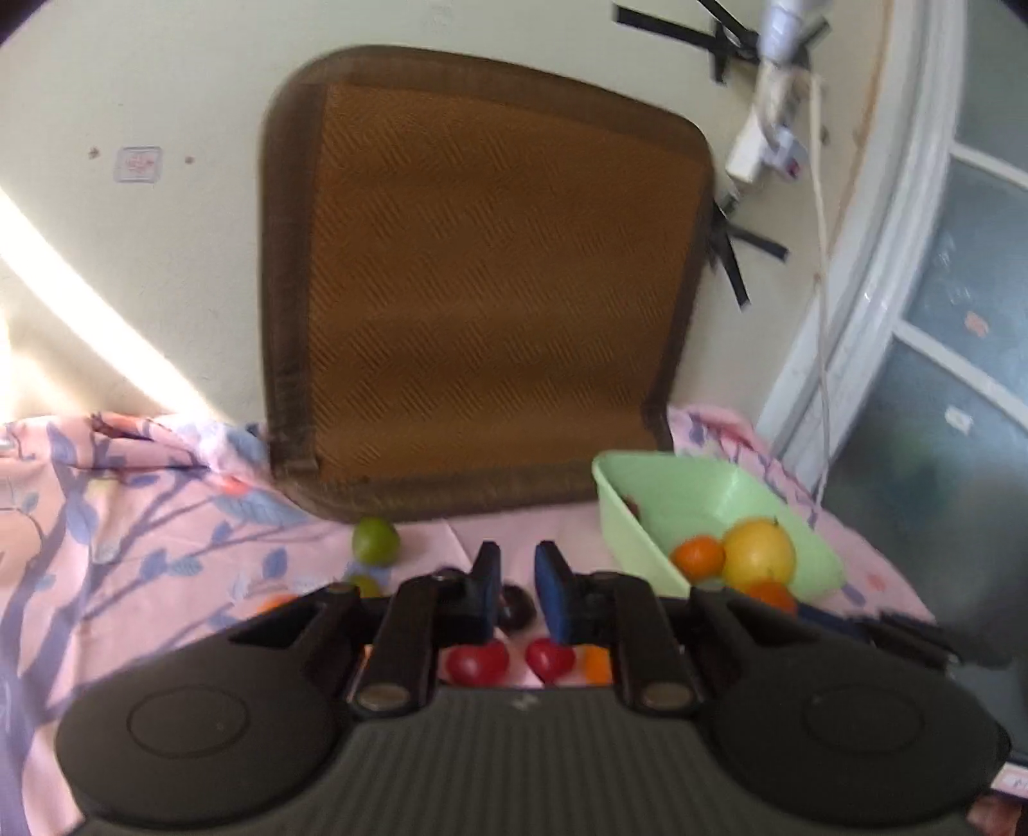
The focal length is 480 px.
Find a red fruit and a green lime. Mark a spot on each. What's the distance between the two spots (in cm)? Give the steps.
Red fruit: pixel (551, 660), depth ≈ 22.8 cm
Green lime: pixel (376, 541), depth ≈ 26.9 cm
Offset in the image plane ≈ 11.4 cm
Depth offset = 26.9 - 22.8 = 4.1 cm
Total distance = √(offset in the image plane² + depth offset²) = √(11.4² + 4.1²) = 12.1 cm
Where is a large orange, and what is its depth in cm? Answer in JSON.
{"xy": [698, 558], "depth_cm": 31.0}
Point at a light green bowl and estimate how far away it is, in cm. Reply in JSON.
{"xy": [683, 498], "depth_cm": 40.4}
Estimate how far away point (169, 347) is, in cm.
27.6
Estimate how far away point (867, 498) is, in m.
0.536
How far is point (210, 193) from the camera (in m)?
0.234
